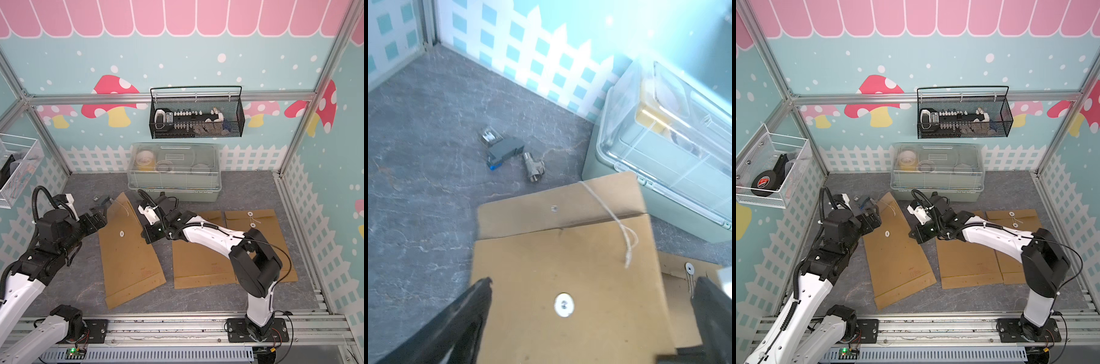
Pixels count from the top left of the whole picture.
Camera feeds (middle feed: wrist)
- Is the separation between the white round button at x=564, y=304 and the camera under 0.13 m? Write 1 for yes and 0 for no.
- 0
- Estimate the distance from the camera to point x=390, y=297. Report lengths in metres.
- Approx. 0.277 m.
- what's the real distance point x=503, y=24 to the white round button at x=564, y=304
Report lengths in metres.
- Approx. 0.521 m.
- Which one's nearer, point x=437, y=21 or point x=635, y=293?
- Point x=635, y=293.
